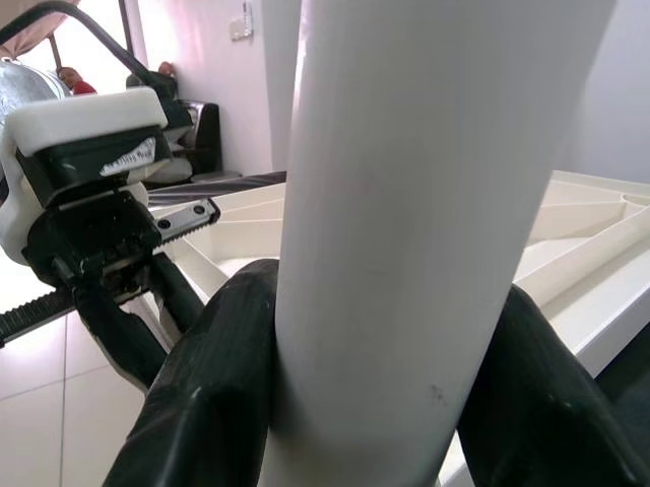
How far into the scene is the surface at [87, 224], counting from the camera? ~6.5 inches.
Which of these two is further from the camera: the surface at [55, 251], the surface at [428, 472]? The surface at [55, 251].
How far into the scene is the surface at [197, 329], counting from the camera? ~2.5 inches.
Find the real distance, not the image one, between the surface at [55, 251] and the surface at [428, 472]. ~6.3 inches.
Check whether the distance from the camera to the surface at [140, 323] exceeds 4 inches. Return a boolean. True
Estimate the distance between the camera and the surface at [477, 374]. ~2.6 inches.
